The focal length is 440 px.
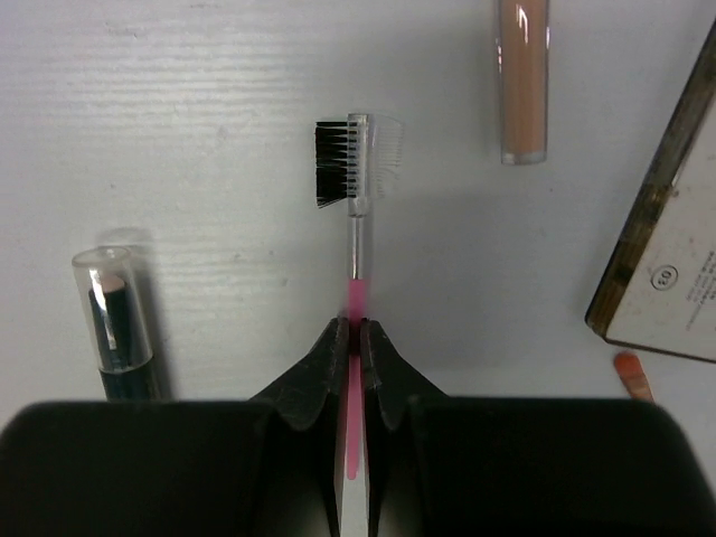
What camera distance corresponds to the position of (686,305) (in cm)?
14.1

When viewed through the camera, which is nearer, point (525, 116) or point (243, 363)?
point (525, 116)

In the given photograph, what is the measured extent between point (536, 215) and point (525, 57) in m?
0.05

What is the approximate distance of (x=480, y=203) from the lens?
0.448ft

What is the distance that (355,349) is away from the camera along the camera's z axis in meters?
0.11

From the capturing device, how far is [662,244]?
0.435 ft

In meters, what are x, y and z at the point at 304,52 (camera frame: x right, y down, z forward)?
(-0.013, -0.059, 0.120)

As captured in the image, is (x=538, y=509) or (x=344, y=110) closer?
(x=538, y=509)

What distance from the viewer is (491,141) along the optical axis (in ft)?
0.43

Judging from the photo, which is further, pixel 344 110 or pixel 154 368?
pixel 154 368

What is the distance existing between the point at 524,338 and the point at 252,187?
0.10 metres

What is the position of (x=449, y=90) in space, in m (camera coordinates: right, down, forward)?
(0.027, -0.050, 0.125)

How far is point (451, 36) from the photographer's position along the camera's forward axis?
0.393ft

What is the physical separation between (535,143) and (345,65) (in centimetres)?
5.7

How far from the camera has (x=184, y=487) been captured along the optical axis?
0.03 metres

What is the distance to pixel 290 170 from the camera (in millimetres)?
131

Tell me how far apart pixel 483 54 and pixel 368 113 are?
0.04 m

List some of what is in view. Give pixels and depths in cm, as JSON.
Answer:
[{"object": "dark-framed compact", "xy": [671, 257], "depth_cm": 13.5}, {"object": "peach tube", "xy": [524, 78], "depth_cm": 11.7}, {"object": "dark teal stick", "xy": [112, 324], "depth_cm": 13.5}, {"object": "brow brush", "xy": [354, 168], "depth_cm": 13.0}]
